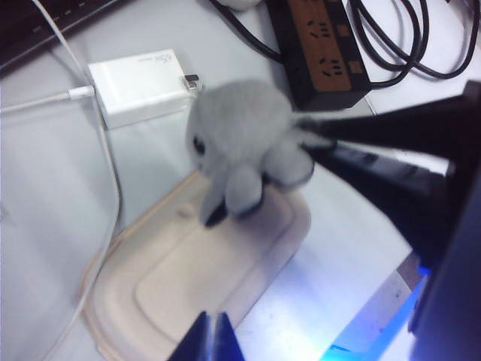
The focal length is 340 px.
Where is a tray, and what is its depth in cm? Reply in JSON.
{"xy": [189, 279], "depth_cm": 21.7}
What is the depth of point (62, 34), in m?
0.262
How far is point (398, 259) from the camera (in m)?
0.337
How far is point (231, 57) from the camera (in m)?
0.333
